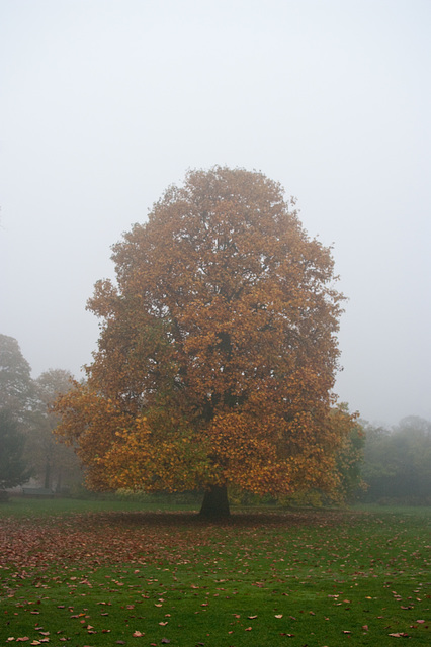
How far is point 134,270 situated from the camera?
23594mm

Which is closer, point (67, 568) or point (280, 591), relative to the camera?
point (280, 591)

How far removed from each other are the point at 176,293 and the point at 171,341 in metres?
2.25

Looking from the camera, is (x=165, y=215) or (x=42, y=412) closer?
(x=165, y=215)

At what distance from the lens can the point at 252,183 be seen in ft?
83.1

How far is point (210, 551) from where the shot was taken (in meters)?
14.7

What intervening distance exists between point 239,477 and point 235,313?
6602 millimetres

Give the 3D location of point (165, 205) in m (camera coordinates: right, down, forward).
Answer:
(-2.58, -6.06, 25.81)

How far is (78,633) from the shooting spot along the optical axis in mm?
7191

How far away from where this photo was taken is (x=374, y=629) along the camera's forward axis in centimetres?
735

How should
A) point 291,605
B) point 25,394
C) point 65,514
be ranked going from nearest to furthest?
point 291,605 → point 65,514 → point 25,394

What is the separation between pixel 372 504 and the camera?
2111 inches

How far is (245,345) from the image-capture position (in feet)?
72.3

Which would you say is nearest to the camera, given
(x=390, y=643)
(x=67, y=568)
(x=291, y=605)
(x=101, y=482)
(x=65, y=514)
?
(x=390, y=643)

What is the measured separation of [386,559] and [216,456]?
8.89 metres

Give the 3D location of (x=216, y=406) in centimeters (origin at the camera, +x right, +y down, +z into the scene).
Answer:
(2, 374, 2247)

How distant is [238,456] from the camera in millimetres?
19797

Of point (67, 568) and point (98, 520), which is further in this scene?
point (98, 520)

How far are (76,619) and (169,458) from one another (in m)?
11.5

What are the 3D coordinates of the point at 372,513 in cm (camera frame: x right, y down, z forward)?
(1067, 1286, 3403)

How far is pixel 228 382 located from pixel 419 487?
145 feet

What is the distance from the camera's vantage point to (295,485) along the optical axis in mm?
21094

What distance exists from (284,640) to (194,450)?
1260cm
